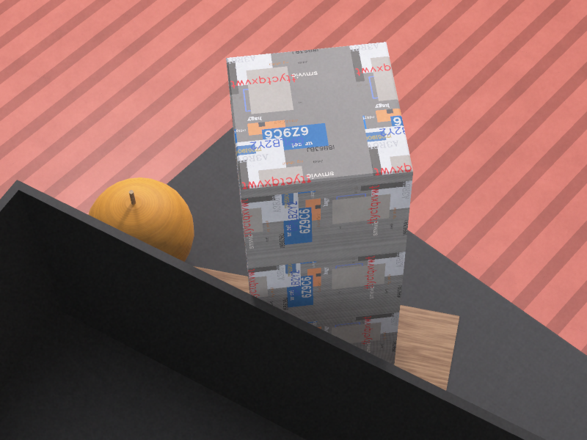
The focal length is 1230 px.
Query: Tell me the distance between the camera and the box @ (324,188). Answer in m.
Result: 0.495 m
Query: Give me the depth of the spot at (292,325). Answer in m.
Result: 0.546 m
Query: What's the z-distance of the spot at (21,200) from the camera? Answer in m.
Result: 0.597 m
Query: Between the spot at (551,380) and the spot at (91,111), which is nearer the lens?
Result: the spot at (551,380)
Query: Please report the distance between the lens and the spot at (340,104). Answer in m.
Result: 0.511 m
